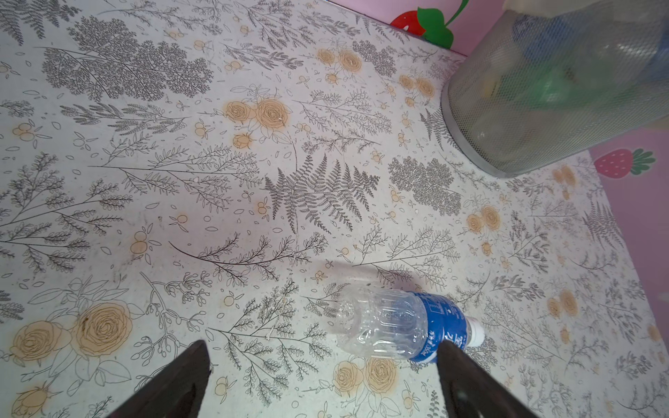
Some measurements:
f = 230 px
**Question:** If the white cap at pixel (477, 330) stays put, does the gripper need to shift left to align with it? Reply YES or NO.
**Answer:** NO.

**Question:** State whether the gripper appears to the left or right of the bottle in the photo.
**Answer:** left

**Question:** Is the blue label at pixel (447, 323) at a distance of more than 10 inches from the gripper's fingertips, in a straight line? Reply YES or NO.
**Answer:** NO.

